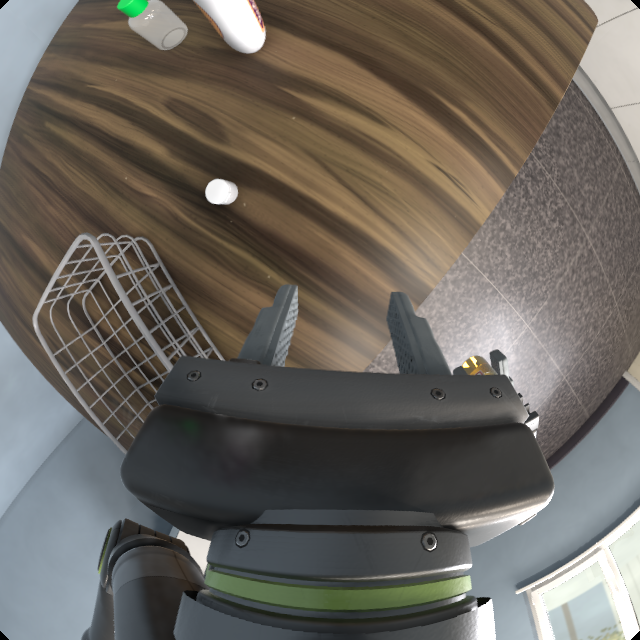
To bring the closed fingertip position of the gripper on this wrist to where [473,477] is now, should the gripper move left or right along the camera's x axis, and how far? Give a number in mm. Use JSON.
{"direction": "right", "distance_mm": 20}

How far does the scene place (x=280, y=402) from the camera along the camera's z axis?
0.07m

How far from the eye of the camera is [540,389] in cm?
117.0

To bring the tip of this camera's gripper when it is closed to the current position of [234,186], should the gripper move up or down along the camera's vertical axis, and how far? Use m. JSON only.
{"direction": "up", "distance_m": 0.112}

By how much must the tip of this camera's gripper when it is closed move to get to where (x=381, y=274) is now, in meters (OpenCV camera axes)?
(0.044, -0.033, 0.087)

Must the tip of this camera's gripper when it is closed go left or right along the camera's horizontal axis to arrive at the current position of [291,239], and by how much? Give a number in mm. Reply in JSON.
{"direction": "left", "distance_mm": 41}

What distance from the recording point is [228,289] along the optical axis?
0.866 ft

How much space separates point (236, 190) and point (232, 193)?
10mm

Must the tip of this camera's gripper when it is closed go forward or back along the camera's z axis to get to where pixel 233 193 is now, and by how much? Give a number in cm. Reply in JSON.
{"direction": "forward", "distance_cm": 5.4}

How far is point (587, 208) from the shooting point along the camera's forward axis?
77.3 centimetres

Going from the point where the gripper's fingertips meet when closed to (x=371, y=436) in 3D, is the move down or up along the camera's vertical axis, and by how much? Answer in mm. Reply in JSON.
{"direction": "down", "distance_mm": 38}

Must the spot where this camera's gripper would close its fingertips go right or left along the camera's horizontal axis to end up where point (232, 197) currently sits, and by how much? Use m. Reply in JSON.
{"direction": "left", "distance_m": 0.094}

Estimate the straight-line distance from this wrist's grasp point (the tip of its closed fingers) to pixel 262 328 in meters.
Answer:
0.06

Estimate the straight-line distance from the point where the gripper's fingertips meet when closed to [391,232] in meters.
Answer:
0.11

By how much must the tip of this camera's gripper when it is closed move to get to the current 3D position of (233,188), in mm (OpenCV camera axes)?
(-92, -108, 52)

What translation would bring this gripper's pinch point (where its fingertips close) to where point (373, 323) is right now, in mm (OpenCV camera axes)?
(40, 14, 106)

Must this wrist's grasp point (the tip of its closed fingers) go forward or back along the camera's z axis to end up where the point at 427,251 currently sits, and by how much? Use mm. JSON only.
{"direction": "forward", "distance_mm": 75}

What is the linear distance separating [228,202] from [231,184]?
0.057 feet

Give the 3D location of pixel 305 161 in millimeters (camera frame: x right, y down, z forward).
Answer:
(-13, -143, 213)
